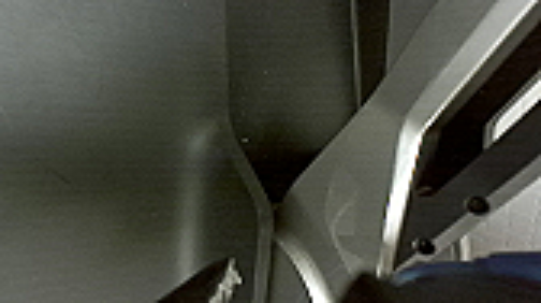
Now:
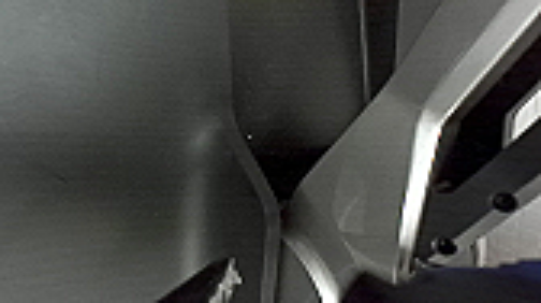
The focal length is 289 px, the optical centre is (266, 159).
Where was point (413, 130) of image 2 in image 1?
[397, 138]
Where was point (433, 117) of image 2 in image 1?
[414, 126]
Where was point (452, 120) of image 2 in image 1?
[432, 129]
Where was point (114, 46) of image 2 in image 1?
[116, 54]
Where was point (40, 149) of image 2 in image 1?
[44, 152]
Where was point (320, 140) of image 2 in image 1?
[312, 143]
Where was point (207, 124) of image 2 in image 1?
[204, 128]
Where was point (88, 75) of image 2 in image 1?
[91, 82]
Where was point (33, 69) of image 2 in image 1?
[39, 76]
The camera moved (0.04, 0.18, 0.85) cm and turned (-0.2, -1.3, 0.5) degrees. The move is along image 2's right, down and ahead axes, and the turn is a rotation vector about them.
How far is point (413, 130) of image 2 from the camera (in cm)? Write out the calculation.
Same point in image 1: (397, 138)
Lens distortion: small
Corrected for the turn = (397, 138) rotated by (0.2, 1.3, -0.5) degrees = (405, 136)
Parallax in x = 405 - 413 = -8 px, too small to triangulate
Depth by eye ~ 13.2 cm
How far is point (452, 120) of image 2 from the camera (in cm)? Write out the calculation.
Same point in image 1: (432, 129)
Lens distortion: small
Corrected for the turn = (432, 129) rotated by (0.2, 1.3, -0.5) degrees = (441, 126)
Parallax in x = 441 - 452 = -11 px
Pixels from centre = 441 - 266 = 175 px
Depth = (focal length * move right - pixels from centre * move ahead) / parallax = (289 * 0.04 - 175 * 0.85) / (-11) = (11.56 - 148.75) / (-11) = -137.19 / (-11) = 12.5 cm
